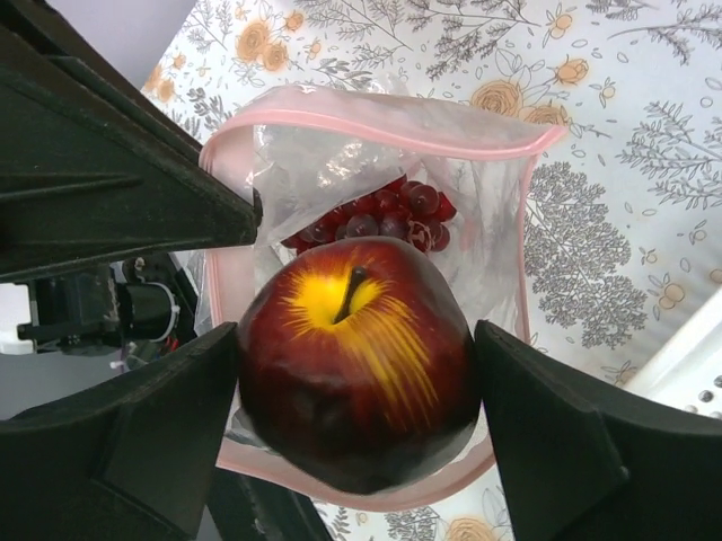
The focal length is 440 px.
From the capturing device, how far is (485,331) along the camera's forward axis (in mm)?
136

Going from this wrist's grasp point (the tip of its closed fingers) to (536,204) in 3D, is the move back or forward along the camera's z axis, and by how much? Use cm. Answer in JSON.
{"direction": "forward", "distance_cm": 16.4}

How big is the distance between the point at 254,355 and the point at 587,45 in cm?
31.7

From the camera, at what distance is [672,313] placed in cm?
26.9

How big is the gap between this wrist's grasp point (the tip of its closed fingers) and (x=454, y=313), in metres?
0.036

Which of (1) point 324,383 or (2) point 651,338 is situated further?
(2) point 651,338

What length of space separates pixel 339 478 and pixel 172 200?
0.090m

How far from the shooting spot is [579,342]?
11.55 inches

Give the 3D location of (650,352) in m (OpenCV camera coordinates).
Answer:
(0.180, 0.048, 0.273)

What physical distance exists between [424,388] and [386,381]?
10 mm

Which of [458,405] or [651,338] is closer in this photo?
[458,405]

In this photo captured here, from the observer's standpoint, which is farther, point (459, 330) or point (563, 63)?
point (563, 63)

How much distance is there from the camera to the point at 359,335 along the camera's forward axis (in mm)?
113

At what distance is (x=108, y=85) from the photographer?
11.9cm

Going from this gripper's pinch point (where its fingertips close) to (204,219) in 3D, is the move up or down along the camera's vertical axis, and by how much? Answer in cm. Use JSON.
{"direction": "up", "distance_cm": 3.6}

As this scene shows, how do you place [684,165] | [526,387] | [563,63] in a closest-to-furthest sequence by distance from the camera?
[526,387] → [684,165] → [563,63]

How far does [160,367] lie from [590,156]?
299mm

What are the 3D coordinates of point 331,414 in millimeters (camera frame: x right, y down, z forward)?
(-7, 34, 107)

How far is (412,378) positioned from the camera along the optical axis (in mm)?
110

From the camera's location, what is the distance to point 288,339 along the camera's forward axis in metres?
0.117

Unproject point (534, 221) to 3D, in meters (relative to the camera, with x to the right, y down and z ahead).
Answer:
(0.122, -0.038, 0.313)

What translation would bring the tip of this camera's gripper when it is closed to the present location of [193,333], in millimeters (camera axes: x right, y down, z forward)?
(-182, 44, 333)

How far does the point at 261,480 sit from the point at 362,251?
1.193 feet

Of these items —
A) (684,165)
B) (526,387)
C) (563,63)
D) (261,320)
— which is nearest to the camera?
(526,387)

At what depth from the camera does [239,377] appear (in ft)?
0.420

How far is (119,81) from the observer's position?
124mm

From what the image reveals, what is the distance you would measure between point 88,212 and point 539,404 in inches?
5.06
